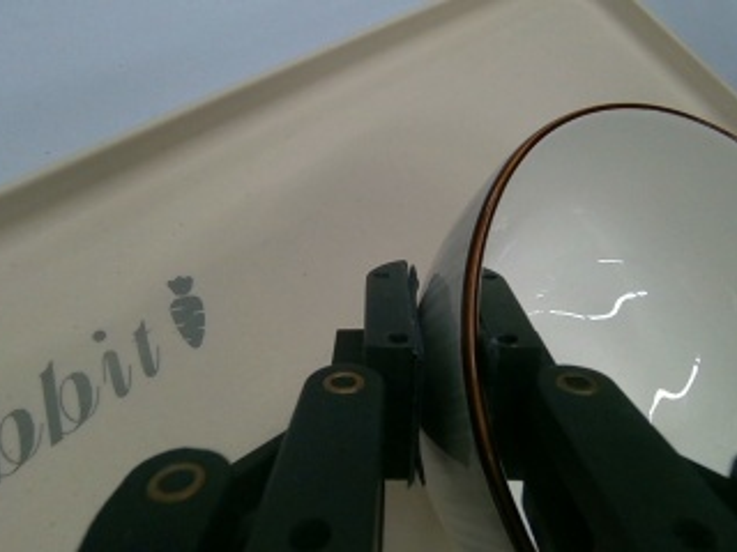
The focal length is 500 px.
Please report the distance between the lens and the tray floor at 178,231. 5.6 inches
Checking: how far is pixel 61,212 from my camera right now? 5.2 inches
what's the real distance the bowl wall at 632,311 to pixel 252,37 6.2 inches
